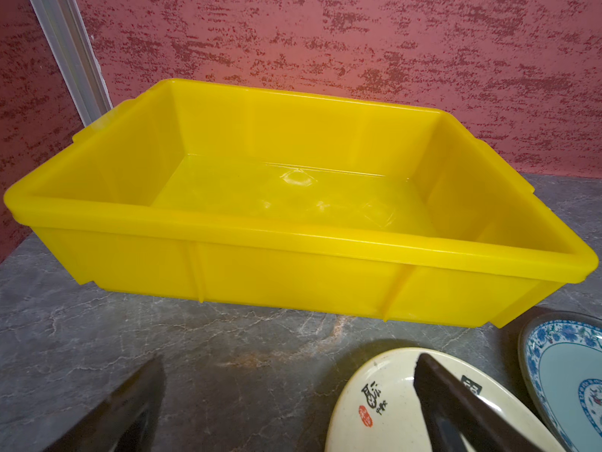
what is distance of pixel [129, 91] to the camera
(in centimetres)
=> The depth is 37.8 cm.
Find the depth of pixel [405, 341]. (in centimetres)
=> Around 21.4 cm.
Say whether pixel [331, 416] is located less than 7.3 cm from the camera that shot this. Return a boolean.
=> false
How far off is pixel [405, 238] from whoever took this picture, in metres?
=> Estimated at 0.149 m.
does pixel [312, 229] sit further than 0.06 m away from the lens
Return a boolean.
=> true
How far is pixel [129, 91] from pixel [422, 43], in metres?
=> About 0.433 m.
